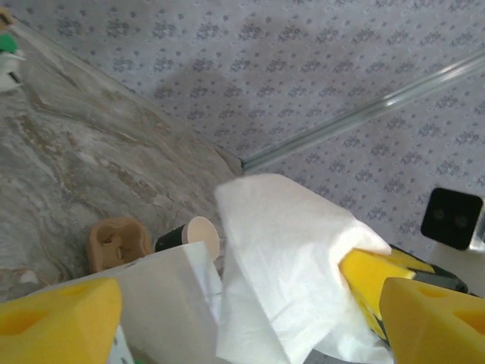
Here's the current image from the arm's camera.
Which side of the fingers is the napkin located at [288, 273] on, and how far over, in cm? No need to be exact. 2 centimetres right.
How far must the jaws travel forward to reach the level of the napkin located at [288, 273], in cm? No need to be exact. 7 centimetres.
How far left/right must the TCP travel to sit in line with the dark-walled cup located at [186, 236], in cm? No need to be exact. 11 centimetres left.
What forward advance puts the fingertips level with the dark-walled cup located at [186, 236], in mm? 358 millimetres.
